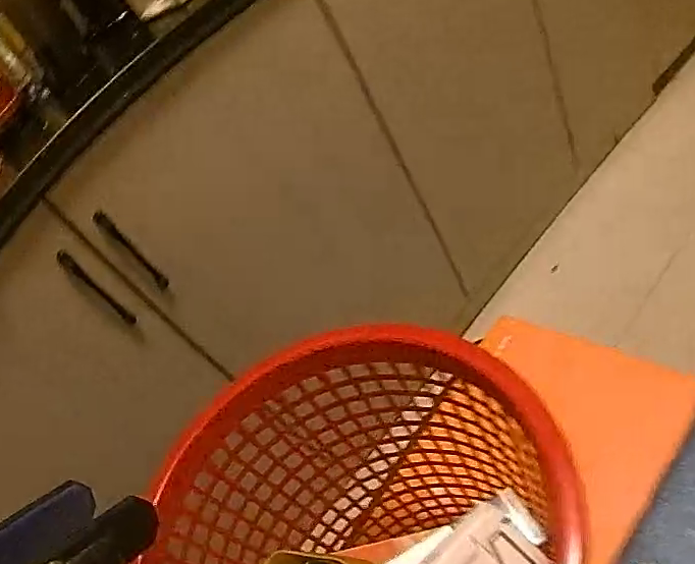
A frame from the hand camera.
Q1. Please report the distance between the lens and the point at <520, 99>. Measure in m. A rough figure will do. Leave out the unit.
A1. 1.06

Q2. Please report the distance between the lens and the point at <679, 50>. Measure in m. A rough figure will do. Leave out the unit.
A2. 1.40

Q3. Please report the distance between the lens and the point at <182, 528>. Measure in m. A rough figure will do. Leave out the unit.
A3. 0.29

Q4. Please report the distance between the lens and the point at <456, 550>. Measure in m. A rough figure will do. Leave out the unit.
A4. 0.26

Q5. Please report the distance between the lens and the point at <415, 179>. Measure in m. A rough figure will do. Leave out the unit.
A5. 0.95

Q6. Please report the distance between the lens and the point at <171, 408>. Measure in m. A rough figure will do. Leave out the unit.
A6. 0.78

